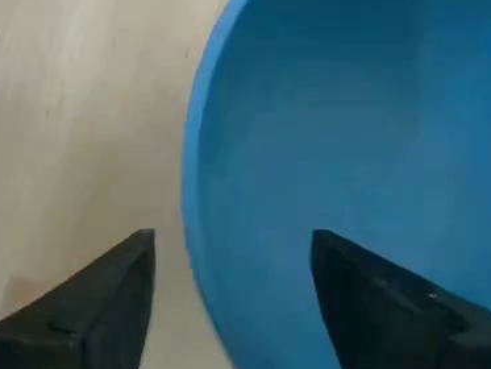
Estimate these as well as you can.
How far ahead of your fingertips is the blue bowl seen at (400,121), counting only the way the gripper faces?
Answer: ~6.2cm
Looking through the gripper camera, what's the vertical distance between the gripper's aim line and the blue bowl seen at (400,121)?
Answer: up 1.8cm
Should the TCP slide left or right to align with the blue bowl seen at (400,121)?
Answer: right
